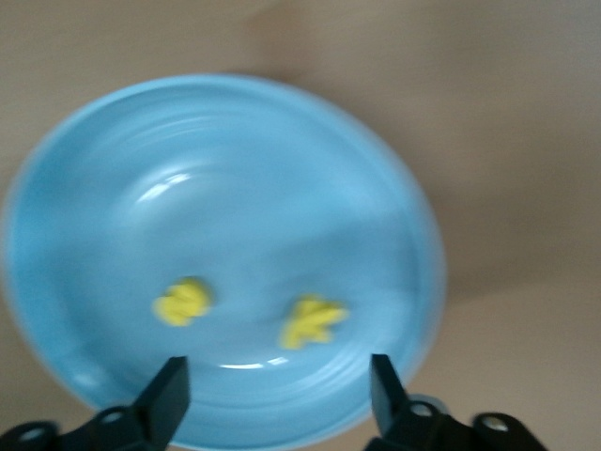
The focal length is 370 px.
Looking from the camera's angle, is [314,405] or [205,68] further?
[314,405]

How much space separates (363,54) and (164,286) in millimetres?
146

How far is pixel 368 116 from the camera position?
16.4 centimetres

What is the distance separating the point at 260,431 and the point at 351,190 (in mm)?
150

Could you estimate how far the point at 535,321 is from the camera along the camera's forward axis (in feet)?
0.662

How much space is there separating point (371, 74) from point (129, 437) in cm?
15.7

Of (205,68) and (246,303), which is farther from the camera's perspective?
(246,303)

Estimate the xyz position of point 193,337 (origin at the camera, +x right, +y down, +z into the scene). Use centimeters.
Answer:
(-6.0, 5.9, 20.0)

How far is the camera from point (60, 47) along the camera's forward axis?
155 mm

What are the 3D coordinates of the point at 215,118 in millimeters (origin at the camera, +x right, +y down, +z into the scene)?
(-37, -47, 155)

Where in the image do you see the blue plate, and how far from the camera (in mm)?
(283,169), 165 mm

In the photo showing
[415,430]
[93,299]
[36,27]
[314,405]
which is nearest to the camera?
[415,430]

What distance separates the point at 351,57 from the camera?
155 millimetres

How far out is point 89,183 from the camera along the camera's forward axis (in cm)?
16.3

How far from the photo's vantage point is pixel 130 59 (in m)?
0.156

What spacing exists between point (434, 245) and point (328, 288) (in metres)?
0.058

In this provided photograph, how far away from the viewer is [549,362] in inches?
8.33

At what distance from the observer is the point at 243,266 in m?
0.185
